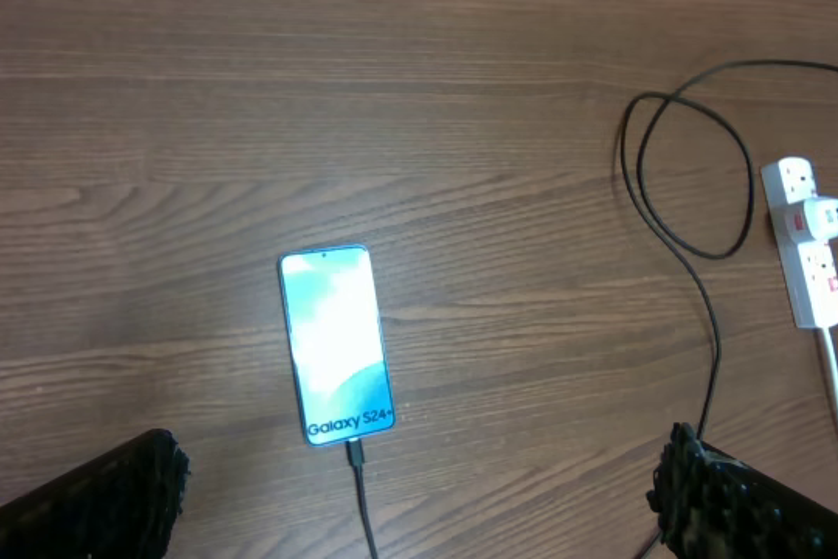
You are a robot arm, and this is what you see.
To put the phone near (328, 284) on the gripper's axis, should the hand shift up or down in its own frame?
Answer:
down
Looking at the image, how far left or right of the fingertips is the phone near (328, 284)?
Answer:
left: 0.084 m
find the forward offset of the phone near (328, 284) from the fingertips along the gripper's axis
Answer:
0.308 m
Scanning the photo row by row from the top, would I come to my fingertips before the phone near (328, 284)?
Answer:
no
